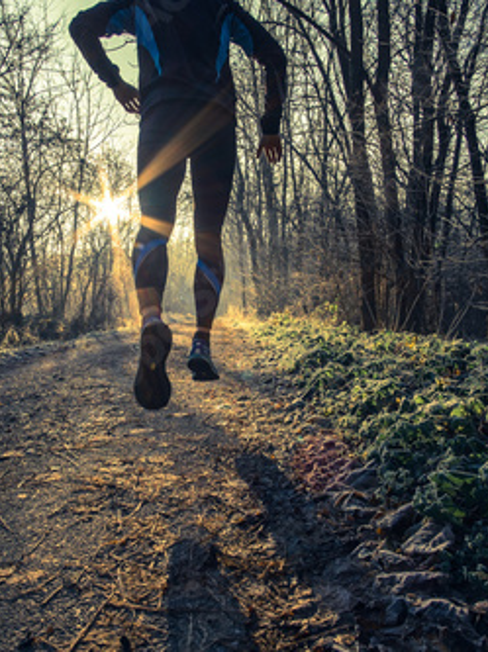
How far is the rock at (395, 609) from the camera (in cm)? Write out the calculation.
Edge pixels: (394, 596), (394, 626)
Physical size ≈ 6.1 cm
Size in pixels = 626 - 596 = 30 px
Focal length ≈ 440 px
Distance from the camera = focal length × physical size / size in pixels = 440 × 6.1 / 30 = 89.5 cm
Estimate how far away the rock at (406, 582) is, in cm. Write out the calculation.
Edge pixels: (373, 581), (447, 577)
Physical size ≈ 16.7 cm
Size in pixels = √((447 - 373)² + (581 - 577)²) = 74 px
Distance from the camera = focal length × physical size / size in pixels = 440 × 16.7 / 74 = 99.3 cm
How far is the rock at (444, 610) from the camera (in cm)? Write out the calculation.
Edge pixels: (413, 606), (469, 620)
Physical size ≈ 11.8 cm
Size in pixels = √((469 - 413)² + (620 - 606)²) = 58 px
Distance from the camera = focal length × physical size / size in pixels = 440 × 11.8 / 58 = 89.5 cm
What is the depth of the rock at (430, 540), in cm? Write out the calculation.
Edge pixels: (402, 543), (452, 543)
Physical size ≈ 12.4 cm
Size in pixels = 452 - 402 = 50 px
Distance from the camera = focal length × physical size / size in pixels = 440 × 12.4 / 50 = 109.1 cm
